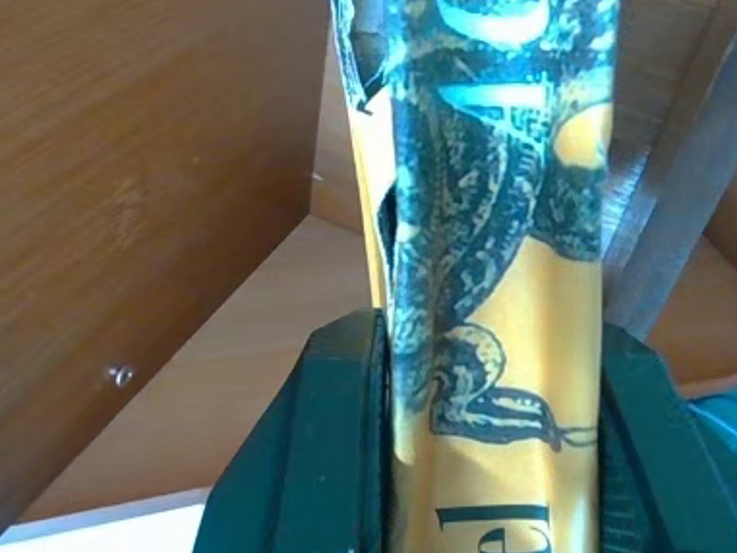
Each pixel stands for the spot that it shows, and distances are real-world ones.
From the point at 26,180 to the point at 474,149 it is 15.4cm.
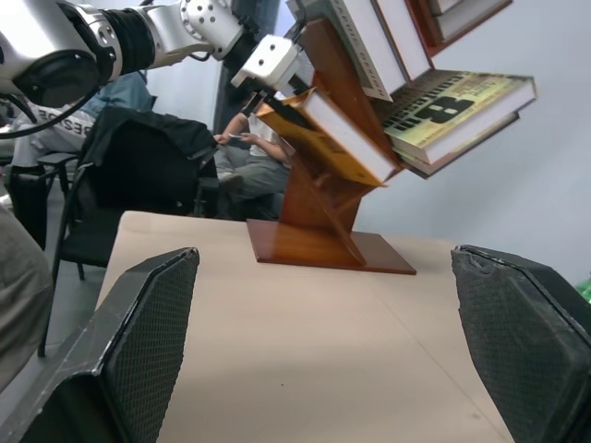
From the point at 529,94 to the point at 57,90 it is 52.9cm.
